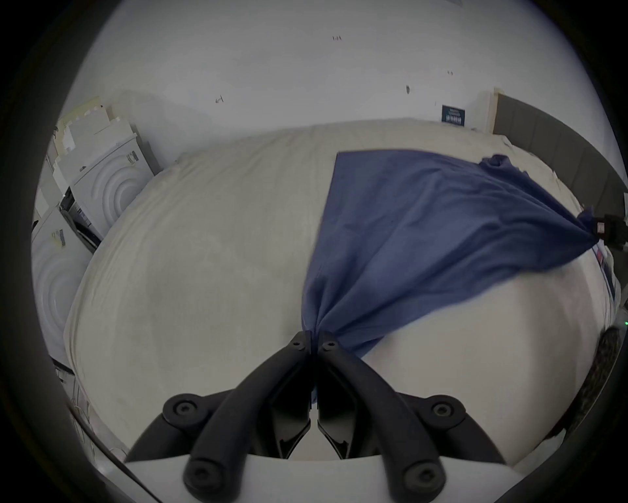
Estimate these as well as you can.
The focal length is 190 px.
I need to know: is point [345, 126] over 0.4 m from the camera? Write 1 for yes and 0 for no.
1
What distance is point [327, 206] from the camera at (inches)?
10.7 in.
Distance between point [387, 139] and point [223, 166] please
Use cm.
51.6 cm.
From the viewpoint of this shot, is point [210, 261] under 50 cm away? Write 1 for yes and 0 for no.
1
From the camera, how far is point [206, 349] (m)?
0.159 m.
